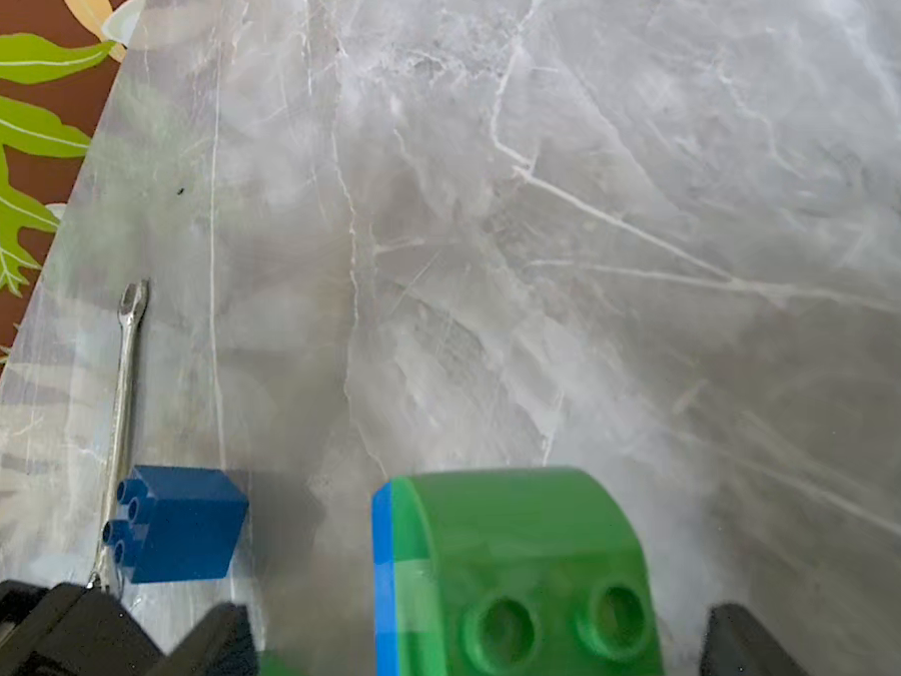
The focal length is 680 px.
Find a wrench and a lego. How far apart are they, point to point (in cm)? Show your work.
Wrench: at (133, 301), depth ≈ 41.5 cm
Lego: at (173, 531), depth ≈ 26.4 cm
Offset in the image plane ≈ 11.8 cm
Depth offset = 41.5 − 26.4 = 15.1 cm
Distance = √(offset in the image plane² + depth offset²) = √(11.8² + 15.1²) = 19.2 cm
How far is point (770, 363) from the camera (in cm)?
15.4
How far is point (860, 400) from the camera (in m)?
0.139
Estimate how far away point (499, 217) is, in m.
0.224
